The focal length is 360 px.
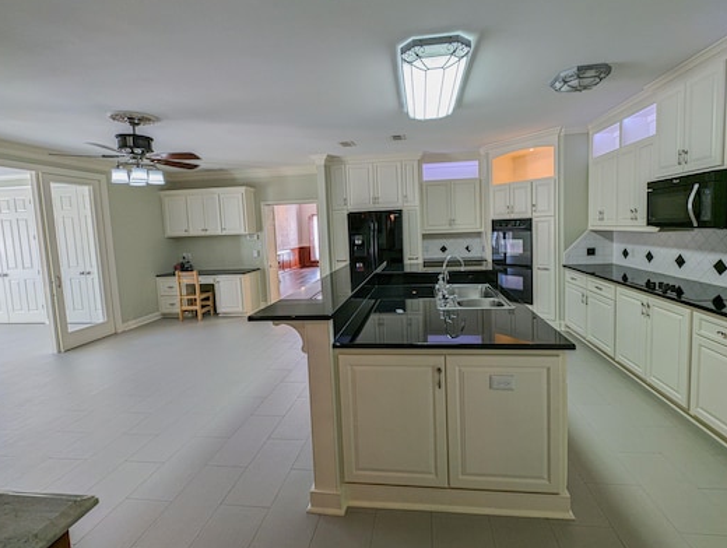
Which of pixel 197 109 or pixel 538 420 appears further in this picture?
pixel 197 109

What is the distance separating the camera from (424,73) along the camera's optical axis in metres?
2.24

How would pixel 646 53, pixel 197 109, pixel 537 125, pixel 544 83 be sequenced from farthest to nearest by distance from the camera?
1. pixel 537 125
2. pixel 197 109
3. pixel 544 83
4. pixel 646 53

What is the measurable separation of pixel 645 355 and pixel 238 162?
19.1ft

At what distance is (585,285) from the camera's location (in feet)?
12.7

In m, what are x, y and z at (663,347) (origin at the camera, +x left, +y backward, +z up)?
(-2.31, -2.65, -0.55)

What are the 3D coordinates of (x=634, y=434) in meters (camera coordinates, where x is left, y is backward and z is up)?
(-1.90, -2.47, -1.11)

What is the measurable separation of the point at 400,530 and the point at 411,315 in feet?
3.88

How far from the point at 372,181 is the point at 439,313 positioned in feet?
11.4

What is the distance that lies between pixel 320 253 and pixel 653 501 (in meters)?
4.93

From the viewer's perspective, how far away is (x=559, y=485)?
185cm

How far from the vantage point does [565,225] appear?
4.26 m

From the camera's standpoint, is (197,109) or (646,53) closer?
(646,53)

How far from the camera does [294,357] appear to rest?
4397 mm

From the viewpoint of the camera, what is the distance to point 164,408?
131 inches

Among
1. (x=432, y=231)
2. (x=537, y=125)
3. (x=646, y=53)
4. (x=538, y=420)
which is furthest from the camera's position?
(x=432, y=231)

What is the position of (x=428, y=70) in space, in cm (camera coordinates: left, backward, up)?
(-43, -220, 133)

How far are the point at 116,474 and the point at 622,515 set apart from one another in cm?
298

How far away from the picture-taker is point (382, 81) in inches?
102

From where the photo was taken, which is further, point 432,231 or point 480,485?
point 432,231

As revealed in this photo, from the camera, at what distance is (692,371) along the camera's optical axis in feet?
7.81

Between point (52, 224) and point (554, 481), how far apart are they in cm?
602

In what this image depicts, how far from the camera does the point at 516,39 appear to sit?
6.54 ft
